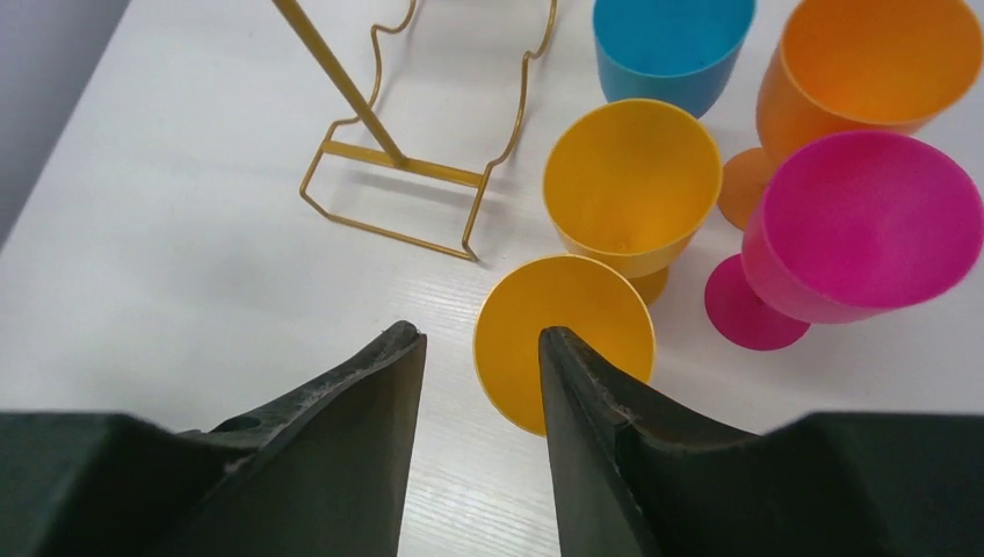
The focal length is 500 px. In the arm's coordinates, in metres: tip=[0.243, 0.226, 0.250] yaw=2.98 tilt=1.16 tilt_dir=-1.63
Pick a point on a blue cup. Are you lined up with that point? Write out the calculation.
Blue cup: at (667, 41)
Going straight down, the gripper lands at: (539, 375)
Offset right in the image ≈ 0.084 m
Offset up in the image ≈ 0.198 m
Image right, in the arm's axes = (cos(yaw), sin(yaw)) = (cos(2.98), sin(2.98)) = (-0.987, 0.161)
Image up, in the arm's axes = (-sin(yaw), cos(yaw)) = (-0.161, -0.987)
Move = offset right × image right + offset up × image up = 0.084 × (-0.987, 0.161) + 0.198 × (-0.161, -0.987) = (-0.115, -0.182) m
New position = tip + move = (0.243, 0.226) + (-0.115, -0.182) = (0.128, 0.044) m
Length of the move = √((-0.115)² + (-0.182)²) = 0.215 m
Lined up (within 0.02 m)? 0.215 ≥ 0.02, so no
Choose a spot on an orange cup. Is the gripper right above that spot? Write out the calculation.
Orange cup: at (876, 58)
Going straight down, the gripper lands at: (539, 375)
Offset right in the image ≈ 0.187 m
Offset up in the image ≈ 0.162 m
Image right, in the arm's axes = (cos(yaw), sin(yaw)) = (cos(2.98), sin(2.98)) = (-0.987, 0.161)
Image up, in the arm's axes = (-sin(yaw), cos(yaw)) = (-0.161, -0.987)
Move = offset right × image right + offset up × image up = 0.187 × (-0.987, 0.161) + 0.162 × (-0.161, -0.987) = (-0.211, -0.130) m
New position = tip + move = (0.243, 0.226) + (-0.211, -0.130) = (0.032, 0.096) m
Length of the move = √((-0.211)² + (-0.130)²) = 0.248 m
Lined up (within 0.02 m)? 0.248 ≥ 0.02, so no
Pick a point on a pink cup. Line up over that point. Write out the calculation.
Pink cup: at (862, 243)
Going straight down, the gripper lands at: (539, 375)
Offset right in the image ≈ 0.179 m
Offset up in the image ≈ 0.071 m
Image right, in the arm's axes = (cos(yaw), sin(yaw)) = (cos(2.98), sin(2.98)) = (-0.987, 0.161)
Image up, in the arm's axes = (-sin(yaw), cos(yaw)) = (-0.161, -0.987)
Move = offset right × image right + offset up × image up = 0.179 × (-0.987, 0.161) + 0.071 × (-0.161, -0.987) = (-0.188, -0.041) m
New position = tip + move = (0.243, 0.226) + (-0.188, -0.041) = (0.055, 0.185) m
Length of the move = √((-0.188)² + (-0.041)²) = 0.192 m
Lined up already (within 0.02 m)? 0.192 ≥ 0.02, so no
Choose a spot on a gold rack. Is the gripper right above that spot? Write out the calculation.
Gold rack: at (388, 157)
Going straight down, the gripper lands at: (539, 375)
Offset right in the image ≈ -0.125 m
Offset up in the image ≈ 0.177 m
Image right, in the arm's axes = (cos(yaw), sin(yaw)) = (cos(2.98), sin(2.98)) = (-0.987, 0.161)
Image up, in the arm's axes = (-sin(yaw), cos(yaw)) = (-0.161, -0.987)
Move = offset right × image right + offset up × image up = -0.125 × (-0.987, 0.161) + 0.177 × (-0.161, -0.987) = (0.095, -0.195) m
New position = tip + move = (0.243, 0.226) + (0.095, -0.195) = (0.338, 0.031) m
Length of the move = √(0.095² + (-0.195)²) = 0.217 m
Lined up (within 0.02 m)? 0.217 ≥ 0.02, so no
